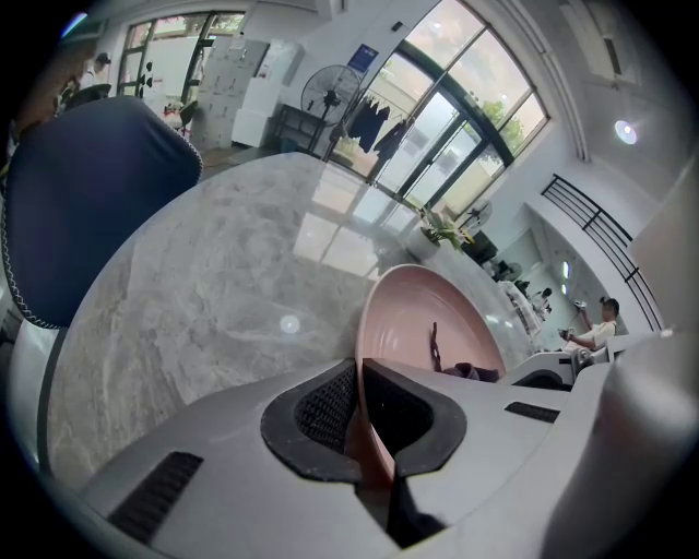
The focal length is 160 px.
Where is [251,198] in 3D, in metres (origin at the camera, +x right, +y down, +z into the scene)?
(-0.116, -0.090, 0.158)

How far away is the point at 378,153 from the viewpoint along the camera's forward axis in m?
2.528

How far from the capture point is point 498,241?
4.138 meters

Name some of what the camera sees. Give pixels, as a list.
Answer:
- pink plate (411,318)

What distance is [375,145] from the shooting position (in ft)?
7.918

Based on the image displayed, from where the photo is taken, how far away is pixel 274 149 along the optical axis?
2102 mm

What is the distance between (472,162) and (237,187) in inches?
177.46

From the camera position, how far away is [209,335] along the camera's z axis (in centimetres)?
7.4

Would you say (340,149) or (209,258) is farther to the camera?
(340,149)

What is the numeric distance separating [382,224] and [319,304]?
0.231m

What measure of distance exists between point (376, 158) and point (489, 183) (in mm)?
2931

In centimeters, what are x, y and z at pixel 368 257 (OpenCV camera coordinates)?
(1.8, -2.7, 20.9)

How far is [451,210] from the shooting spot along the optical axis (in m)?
3.393

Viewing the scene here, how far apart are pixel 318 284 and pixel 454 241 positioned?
0.233 meters

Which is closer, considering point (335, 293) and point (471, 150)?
point (335, 293)

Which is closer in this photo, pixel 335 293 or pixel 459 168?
pixel 335 293

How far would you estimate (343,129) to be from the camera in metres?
1.896

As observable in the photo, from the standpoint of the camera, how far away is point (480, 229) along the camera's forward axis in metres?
3.533
